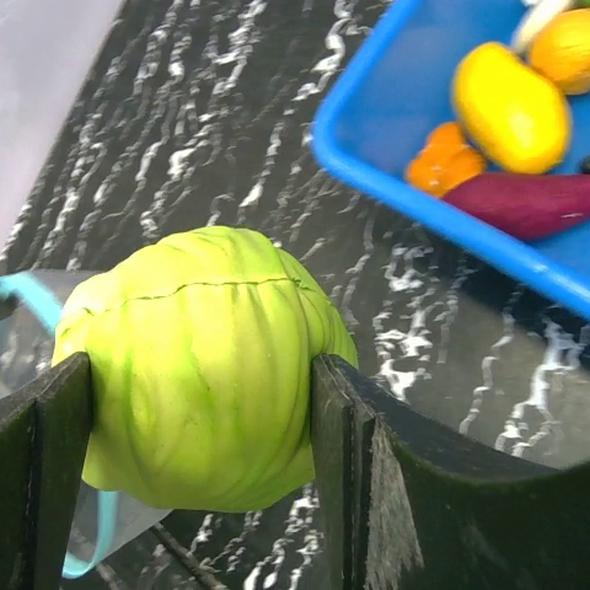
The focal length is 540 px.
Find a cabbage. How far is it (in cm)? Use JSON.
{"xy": [200, 326], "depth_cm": 12.7}
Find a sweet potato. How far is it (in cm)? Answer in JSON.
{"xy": [530, 205], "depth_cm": 37.0}
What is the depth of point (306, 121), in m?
0.553
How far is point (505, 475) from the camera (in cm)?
6.3
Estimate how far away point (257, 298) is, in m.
0.133
